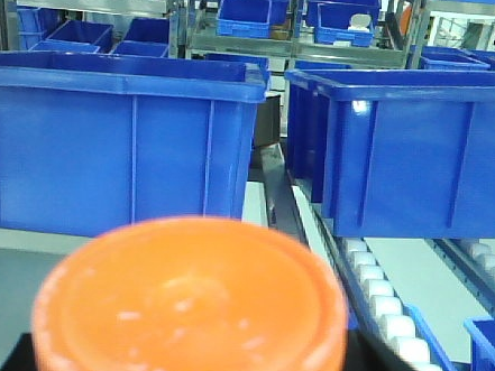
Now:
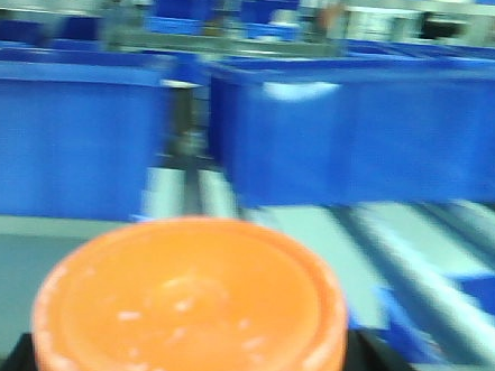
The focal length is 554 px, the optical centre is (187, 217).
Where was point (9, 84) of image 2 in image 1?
[96, 97]
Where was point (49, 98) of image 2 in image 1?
[137, 112]
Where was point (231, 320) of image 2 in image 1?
moved
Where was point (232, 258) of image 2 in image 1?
moved
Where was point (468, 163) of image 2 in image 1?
out of view
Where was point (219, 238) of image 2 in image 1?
moved
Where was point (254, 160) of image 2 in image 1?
[347, 182]
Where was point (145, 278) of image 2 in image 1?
moved
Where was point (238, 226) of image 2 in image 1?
moved
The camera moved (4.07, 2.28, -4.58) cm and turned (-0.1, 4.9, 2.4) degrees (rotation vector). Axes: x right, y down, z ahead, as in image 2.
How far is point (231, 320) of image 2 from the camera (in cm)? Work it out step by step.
Same point in image 1: it moved, so can't triangulate
Depth ≈ 8.1 cm
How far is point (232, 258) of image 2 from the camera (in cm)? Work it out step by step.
Same point in image 1: it moved, so can't triangulate
Depth ≈ 9.2 cm
